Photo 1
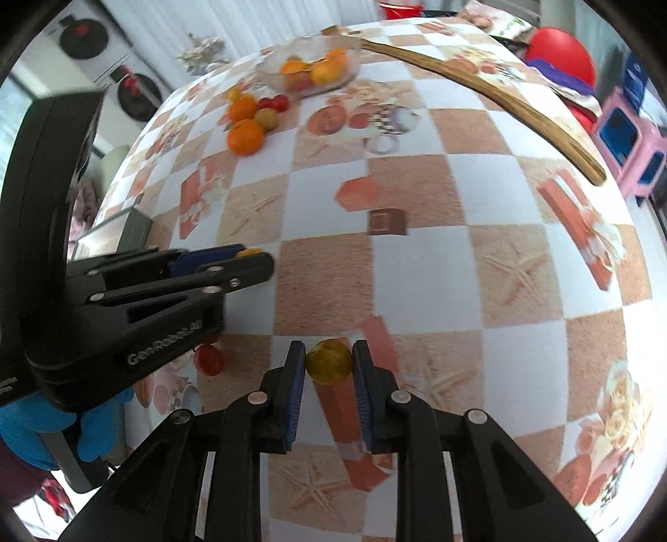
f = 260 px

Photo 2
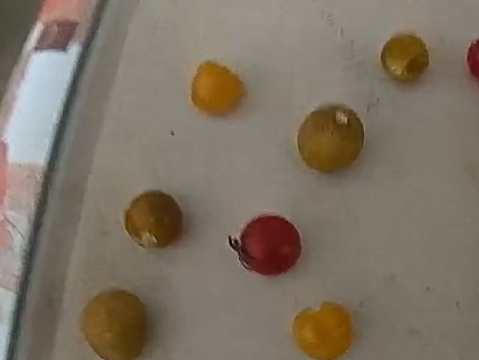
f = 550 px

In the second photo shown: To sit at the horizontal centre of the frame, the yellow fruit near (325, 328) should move left.
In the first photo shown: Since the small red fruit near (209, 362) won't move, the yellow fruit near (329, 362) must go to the left in the image to meet it.
